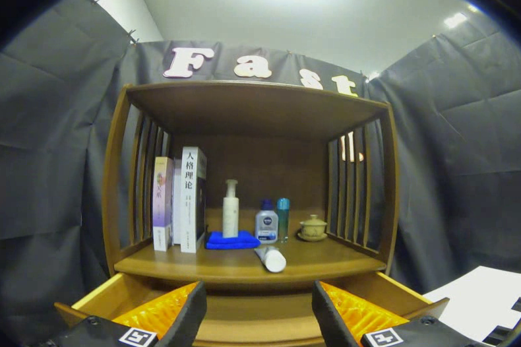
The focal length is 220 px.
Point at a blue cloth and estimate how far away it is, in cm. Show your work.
Pixel: (243, 241)
Opposite edges: (207, 241), (257, 239)
Size in pixels = √((257 − 207)² + (241 − 239)²) = 50 px
True size ≈ 12.4 cm
Depth = focal length × true size / size in pixels = 220 × 12.4 / 50 = 54.6 cm
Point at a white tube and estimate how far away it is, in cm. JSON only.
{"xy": [272, 258], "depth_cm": 36.3}
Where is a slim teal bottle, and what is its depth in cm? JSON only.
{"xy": [283, 200], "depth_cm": 60.7}
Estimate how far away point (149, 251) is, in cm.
42.7
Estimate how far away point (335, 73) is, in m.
1.245
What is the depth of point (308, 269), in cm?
38.0
